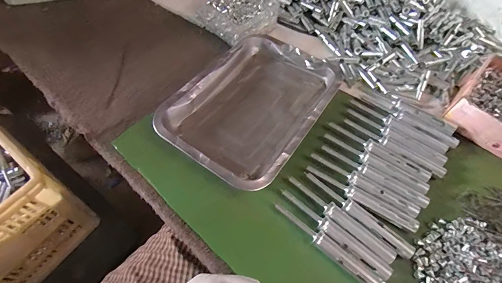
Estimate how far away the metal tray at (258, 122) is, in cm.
42.6
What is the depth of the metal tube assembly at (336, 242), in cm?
33.1
